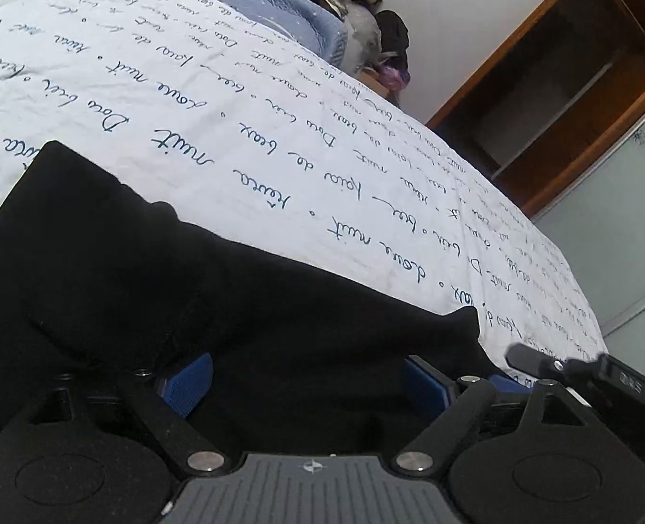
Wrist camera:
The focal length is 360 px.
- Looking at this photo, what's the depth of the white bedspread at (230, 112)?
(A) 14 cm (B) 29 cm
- (B) 29 cm
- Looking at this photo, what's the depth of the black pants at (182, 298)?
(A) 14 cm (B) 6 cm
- (A) 14 cm
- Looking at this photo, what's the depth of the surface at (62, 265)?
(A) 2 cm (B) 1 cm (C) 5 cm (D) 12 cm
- (D) 12 cm
